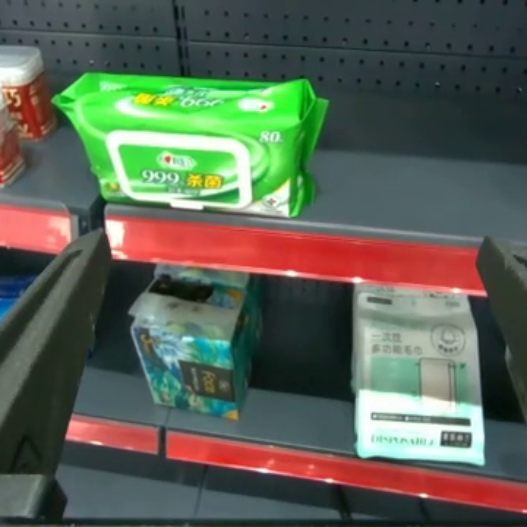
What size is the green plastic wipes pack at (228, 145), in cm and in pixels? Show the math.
Physical size: about 18.1 cm
Opposite edges: (82, 141), (314, 148)
Apparent size = sqrt((314 - 82)^2 + (148 - 141)^2) = 232 px
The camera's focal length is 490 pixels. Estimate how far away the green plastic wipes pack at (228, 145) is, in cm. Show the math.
Depth = focal length * physical size / apparent size = 490 * 18.1 / 232 = 38.2 cm
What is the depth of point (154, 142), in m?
0.36
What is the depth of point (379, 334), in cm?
69.9
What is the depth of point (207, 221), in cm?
41.2
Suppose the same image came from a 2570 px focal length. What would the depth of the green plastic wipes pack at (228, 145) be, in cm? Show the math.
Depth = focal length * physical size / apparent size = 2570 * 18.1 / 232 = 200.5 cm
